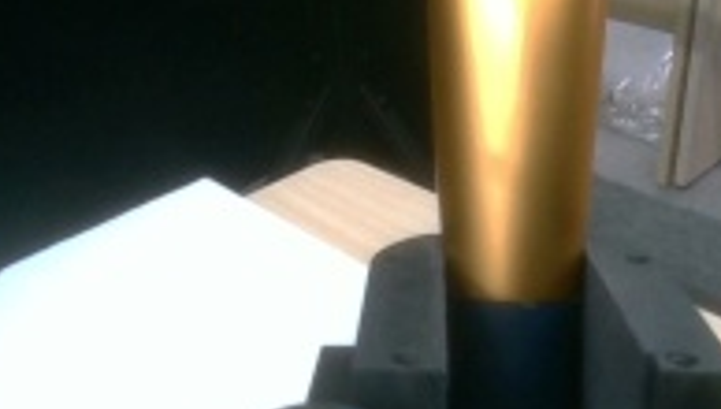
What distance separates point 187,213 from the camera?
1.463 ft

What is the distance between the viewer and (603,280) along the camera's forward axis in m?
0.09

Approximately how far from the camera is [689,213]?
66.01 inches

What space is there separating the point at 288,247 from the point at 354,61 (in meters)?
1.03

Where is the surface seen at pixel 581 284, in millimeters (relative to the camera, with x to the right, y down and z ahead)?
(26, 10, 94)

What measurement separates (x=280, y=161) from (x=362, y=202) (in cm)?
86.0

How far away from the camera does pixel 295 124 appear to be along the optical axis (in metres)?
1.32

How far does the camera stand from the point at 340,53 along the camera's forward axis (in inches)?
54.60

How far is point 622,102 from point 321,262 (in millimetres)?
1853

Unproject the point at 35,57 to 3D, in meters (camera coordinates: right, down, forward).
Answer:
(-0.372, -0.168, 0.978)

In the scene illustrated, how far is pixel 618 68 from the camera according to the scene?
2226 mm

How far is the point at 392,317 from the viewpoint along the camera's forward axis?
8.4 centimetres

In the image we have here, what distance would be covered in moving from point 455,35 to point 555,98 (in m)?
0.01

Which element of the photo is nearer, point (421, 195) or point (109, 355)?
point (109, 355)

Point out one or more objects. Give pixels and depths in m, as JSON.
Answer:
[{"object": "makeup brush", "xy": [511, 139], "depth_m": 0.090}]

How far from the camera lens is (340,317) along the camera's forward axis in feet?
1.18

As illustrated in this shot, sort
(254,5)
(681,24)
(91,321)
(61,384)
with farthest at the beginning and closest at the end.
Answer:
(681,24) > (254,5) > (91,321) > (61,384)

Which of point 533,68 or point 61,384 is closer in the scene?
point 533,68
